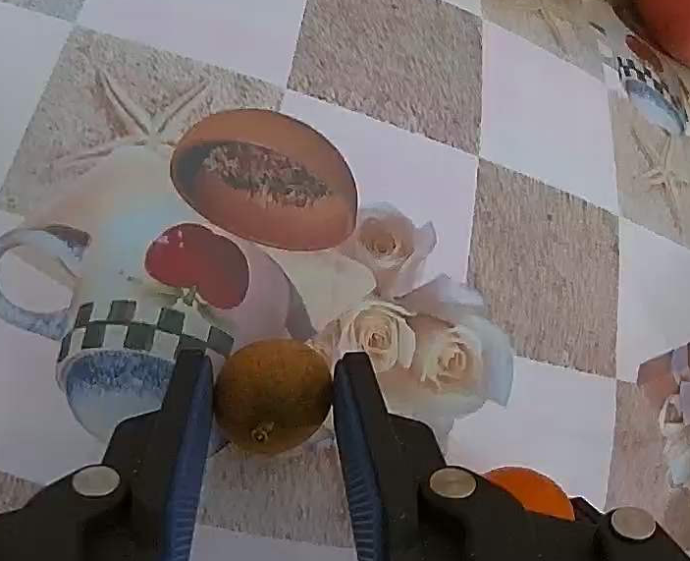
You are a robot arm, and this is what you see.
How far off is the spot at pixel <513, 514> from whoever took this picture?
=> 7.8 cm
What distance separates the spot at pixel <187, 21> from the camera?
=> 16.4 cm
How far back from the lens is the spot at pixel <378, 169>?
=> 17.6 cm
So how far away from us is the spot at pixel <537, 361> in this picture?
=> 18.1 cm
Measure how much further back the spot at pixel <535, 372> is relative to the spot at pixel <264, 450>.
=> 5.3 cm
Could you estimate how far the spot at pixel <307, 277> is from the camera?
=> 15.9 cm
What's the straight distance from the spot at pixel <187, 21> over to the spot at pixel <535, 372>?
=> 15.0 cm
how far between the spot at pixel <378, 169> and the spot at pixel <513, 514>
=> 11.8 cm
